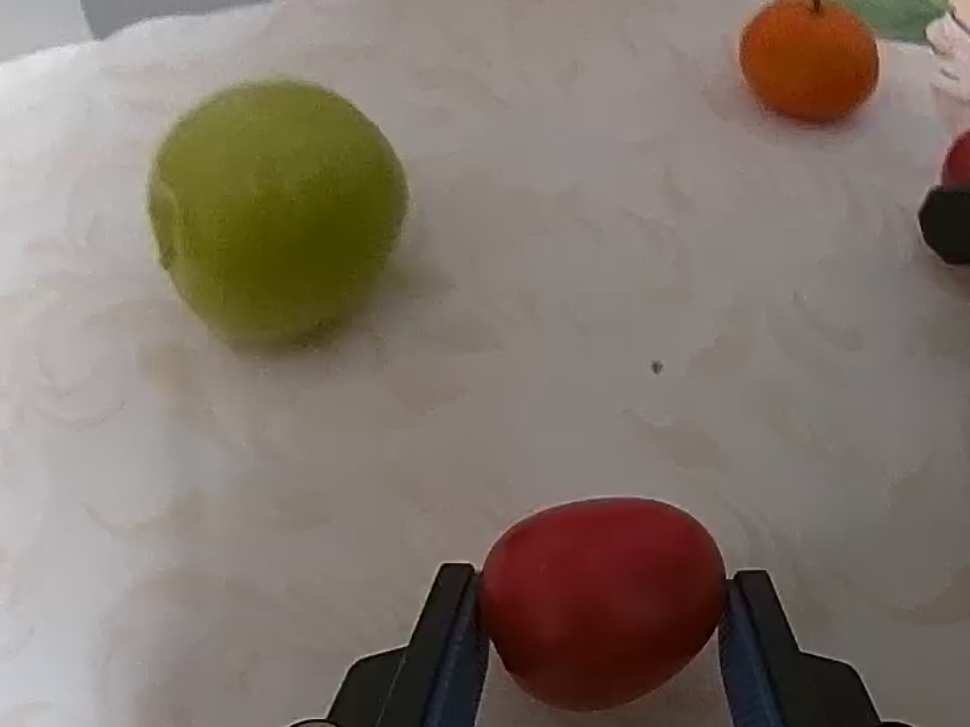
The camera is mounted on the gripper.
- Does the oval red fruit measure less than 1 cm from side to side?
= No
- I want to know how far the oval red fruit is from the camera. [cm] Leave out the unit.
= 10.3
